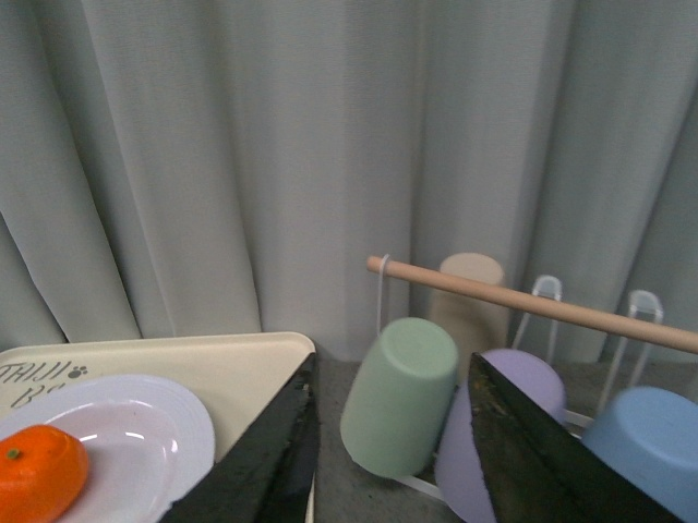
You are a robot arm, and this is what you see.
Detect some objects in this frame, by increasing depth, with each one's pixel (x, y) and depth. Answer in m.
- blue cup: [649, 436]; 0.220 m
- green cup: [400, 394]; 0.277 m
- purple cup: [460, 482]; 0.278 m
- wooden rod: [495, 300]; 0.308 m
- white wire rack: [419, 274]; 0.334 m
- beige cup: [474, 325]; 0.347 m
- gray curtain: [181, 167]; 0.395 m
- white plate: [148, 440]; 0.407 m
- beige tray: [235, 376]; 0.478 m

